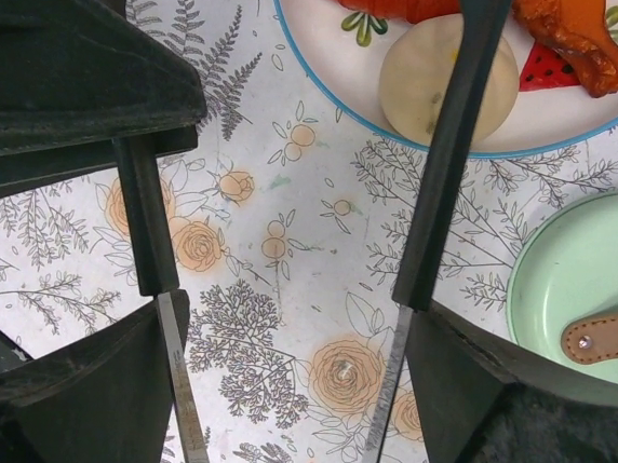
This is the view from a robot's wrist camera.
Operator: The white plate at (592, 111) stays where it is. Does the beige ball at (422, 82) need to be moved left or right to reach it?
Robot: right
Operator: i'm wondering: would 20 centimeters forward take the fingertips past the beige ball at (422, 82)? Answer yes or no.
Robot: Yes.
